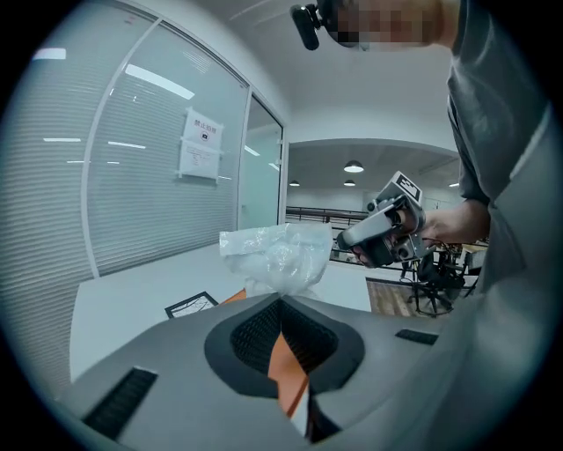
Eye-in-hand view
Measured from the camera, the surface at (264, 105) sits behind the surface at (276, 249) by 119.5 cm.
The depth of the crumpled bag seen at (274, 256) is 11.2 cm.
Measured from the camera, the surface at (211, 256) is 71.0 cm away.
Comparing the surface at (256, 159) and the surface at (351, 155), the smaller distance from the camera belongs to the surface at (256, 159).
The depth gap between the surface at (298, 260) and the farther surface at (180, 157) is 53.8 cm.
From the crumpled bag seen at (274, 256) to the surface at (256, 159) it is 153.5 cm.
